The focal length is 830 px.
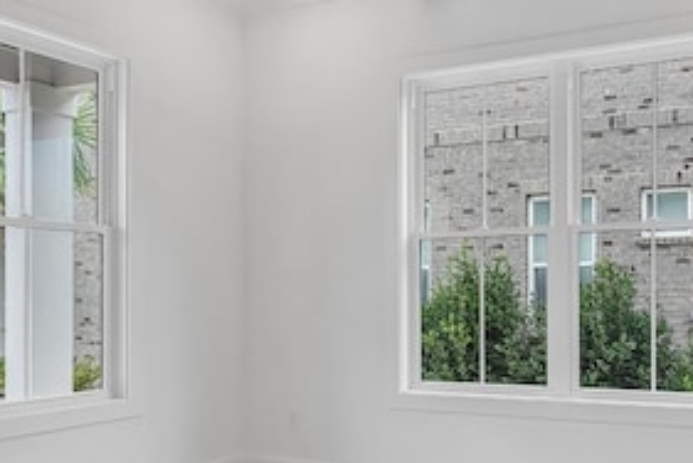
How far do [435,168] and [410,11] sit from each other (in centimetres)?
87

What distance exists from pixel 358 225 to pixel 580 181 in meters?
1.29

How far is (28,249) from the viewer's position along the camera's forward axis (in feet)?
13.9

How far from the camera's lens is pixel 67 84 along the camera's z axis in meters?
4.43

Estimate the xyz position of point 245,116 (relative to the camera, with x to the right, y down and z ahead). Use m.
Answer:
(-0.58, -0.69, 5.21)

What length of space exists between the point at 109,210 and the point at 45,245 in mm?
375

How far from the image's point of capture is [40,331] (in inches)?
167

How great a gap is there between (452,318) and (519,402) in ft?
2.07

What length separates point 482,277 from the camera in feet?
14.6

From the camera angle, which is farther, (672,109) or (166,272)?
(166,272)

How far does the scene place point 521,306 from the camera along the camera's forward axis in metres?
4.29

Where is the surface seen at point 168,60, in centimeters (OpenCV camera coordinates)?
(-92, -92, 477)

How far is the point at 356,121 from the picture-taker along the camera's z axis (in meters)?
4.78

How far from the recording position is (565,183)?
4.16 meters

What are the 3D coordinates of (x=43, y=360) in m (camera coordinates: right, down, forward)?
(-1.40, 0.62, 4.24)

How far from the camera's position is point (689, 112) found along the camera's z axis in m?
3.82

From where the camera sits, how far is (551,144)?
4.22 meters

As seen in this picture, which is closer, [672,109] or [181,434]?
[672,109]

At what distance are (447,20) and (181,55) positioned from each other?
149cm

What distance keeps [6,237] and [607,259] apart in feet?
9.29
